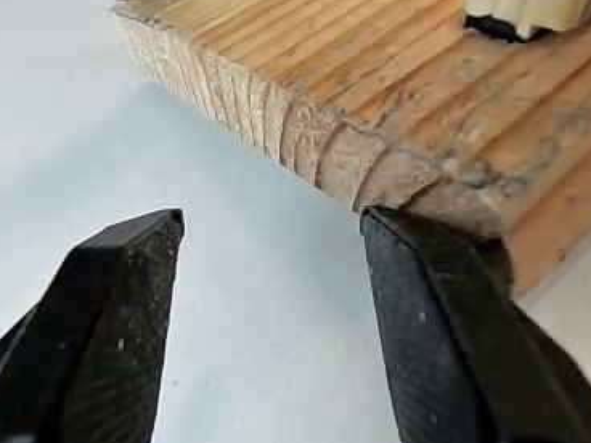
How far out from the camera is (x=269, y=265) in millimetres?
127

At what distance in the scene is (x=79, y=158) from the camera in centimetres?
15.7

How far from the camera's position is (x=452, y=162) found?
86 mm

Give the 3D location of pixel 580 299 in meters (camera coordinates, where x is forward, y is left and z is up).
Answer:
(0.115, -0.063, -0.017)

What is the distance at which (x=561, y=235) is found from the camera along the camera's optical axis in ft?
0.321

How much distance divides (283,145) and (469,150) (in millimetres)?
47

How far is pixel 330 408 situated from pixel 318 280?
0.030 metres

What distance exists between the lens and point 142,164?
6.04 inches

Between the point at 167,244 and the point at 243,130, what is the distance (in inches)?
2.06

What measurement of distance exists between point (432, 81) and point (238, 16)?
0.061m

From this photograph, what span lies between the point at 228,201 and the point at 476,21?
3.06 inches

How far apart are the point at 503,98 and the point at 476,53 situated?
1.5 centimetres

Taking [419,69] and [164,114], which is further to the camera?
[164,114]

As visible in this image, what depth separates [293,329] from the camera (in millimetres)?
117

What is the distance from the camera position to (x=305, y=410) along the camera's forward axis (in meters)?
0.108

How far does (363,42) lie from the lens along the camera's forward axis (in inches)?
4.46

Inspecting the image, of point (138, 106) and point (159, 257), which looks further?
point (138, 106)

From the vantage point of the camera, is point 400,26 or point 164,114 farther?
point 164,114

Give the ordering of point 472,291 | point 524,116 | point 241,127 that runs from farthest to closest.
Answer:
point 241,127 → point 524,116 → point 472,291

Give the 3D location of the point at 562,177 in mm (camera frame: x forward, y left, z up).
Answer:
(89, -46, 8)

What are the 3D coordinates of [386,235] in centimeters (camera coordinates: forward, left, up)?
(8.8, -1.6, -0.2)

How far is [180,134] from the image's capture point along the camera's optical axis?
0.161 meters

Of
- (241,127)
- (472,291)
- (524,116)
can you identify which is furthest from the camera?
(241,127)
